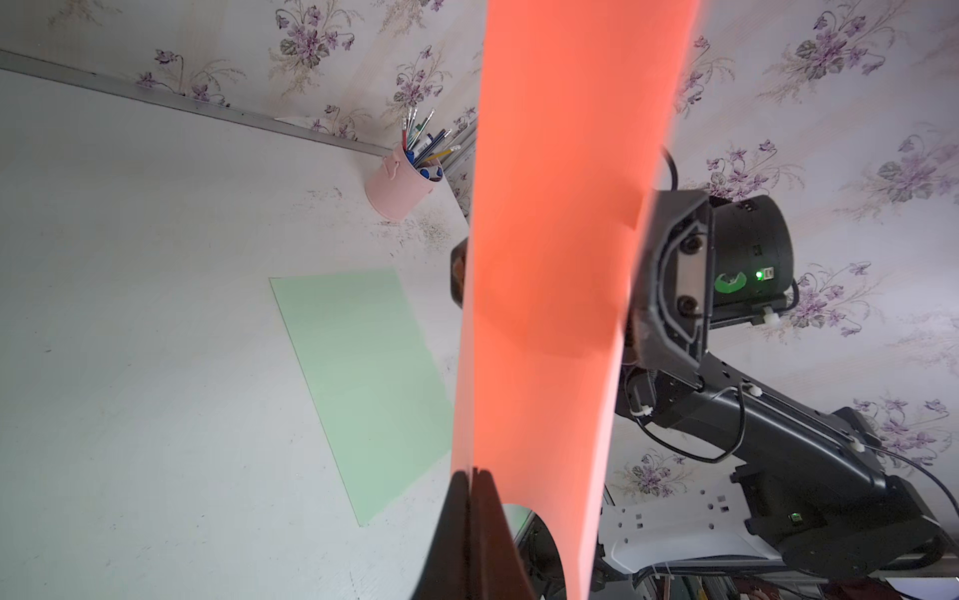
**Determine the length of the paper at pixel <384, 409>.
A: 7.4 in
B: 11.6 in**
B

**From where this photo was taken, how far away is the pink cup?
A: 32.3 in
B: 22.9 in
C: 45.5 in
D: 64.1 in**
B

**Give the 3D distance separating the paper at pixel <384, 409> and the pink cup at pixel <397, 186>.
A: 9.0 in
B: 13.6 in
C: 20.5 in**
B

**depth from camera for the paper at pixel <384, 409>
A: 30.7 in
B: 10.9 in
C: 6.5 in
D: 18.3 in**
D

